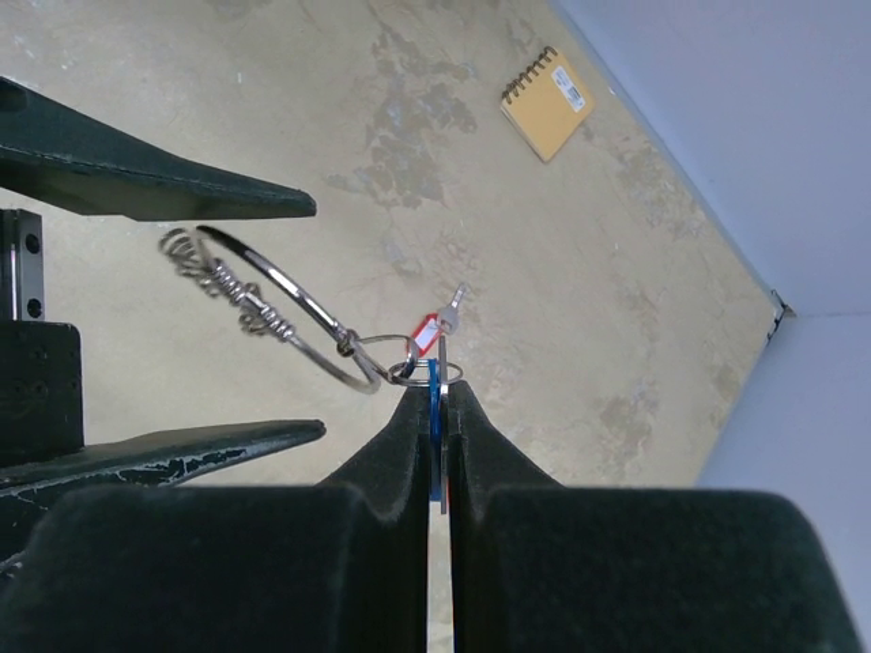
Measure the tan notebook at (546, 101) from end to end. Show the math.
True span ≈ 8.3 cm
Edges: (520, 75), (573, 129)
Apparent span = sqrt((573 - 520)^2 + (129 - 75)^2) = 76 px
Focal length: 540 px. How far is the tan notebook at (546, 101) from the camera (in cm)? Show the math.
Depth = focal length * true span / apparent span = 540 * 8.3 / 76 = 59.0 cm
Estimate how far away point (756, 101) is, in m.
0.58
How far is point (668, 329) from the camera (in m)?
0.67
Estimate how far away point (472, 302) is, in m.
0.54
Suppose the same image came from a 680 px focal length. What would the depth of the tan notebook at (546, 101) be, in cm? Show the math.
Depth = focal length * true span / apparent span = 680 * 8.3 / 76 = 74.3 cm
